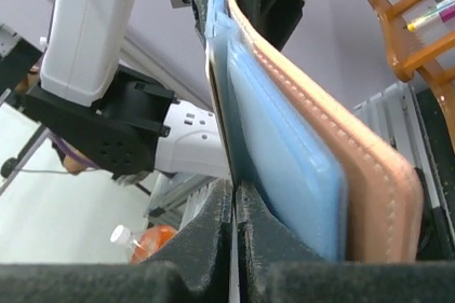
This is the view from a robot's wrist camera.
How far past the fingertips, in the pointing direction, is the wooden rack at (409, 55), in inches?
11.4 inches.
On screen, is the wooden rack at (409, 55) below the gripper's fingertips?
No.
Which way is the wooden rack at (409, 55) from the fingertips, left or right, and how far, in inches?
7.6 inches to the right.
